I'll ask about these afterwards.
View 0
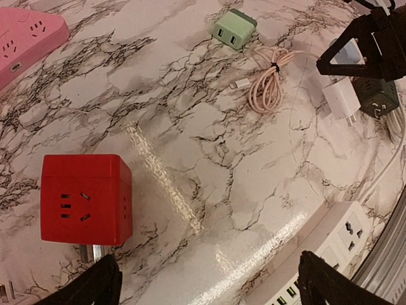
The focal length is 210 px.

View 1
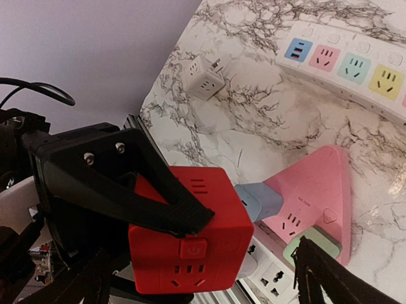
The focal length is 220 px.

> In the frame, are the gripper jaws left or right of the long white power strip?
Left.
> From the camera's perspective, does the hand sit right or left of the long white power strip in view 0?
Left.
